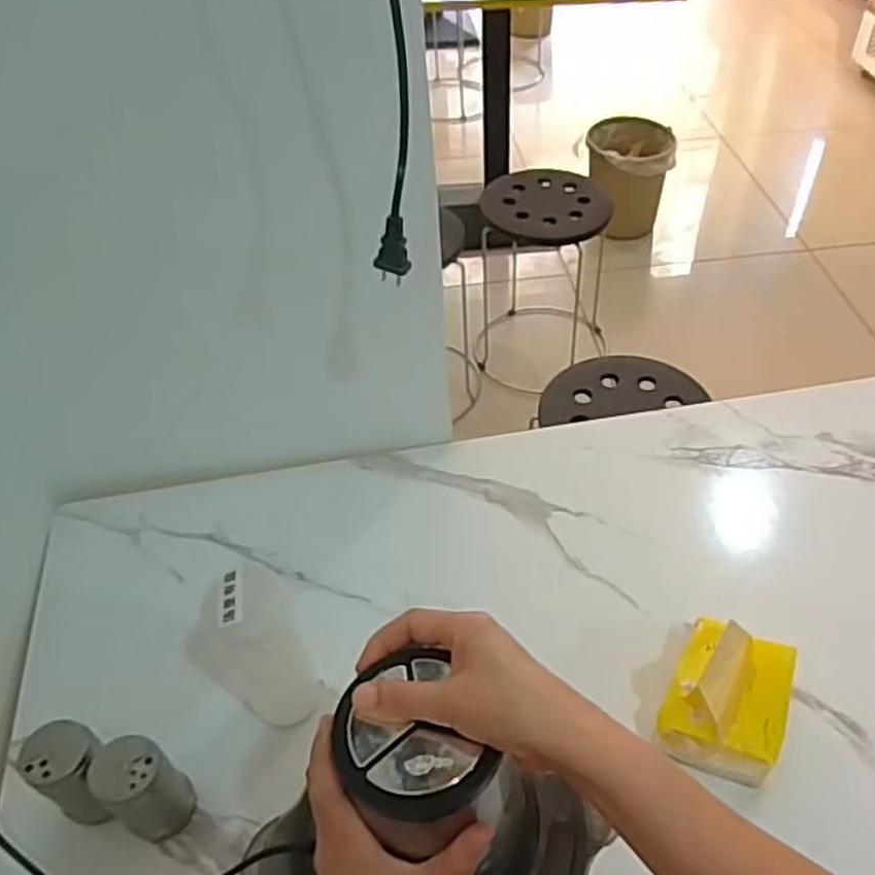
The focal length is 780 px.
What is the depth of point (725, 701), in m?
0.623
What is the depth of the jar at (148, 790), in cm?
59.9
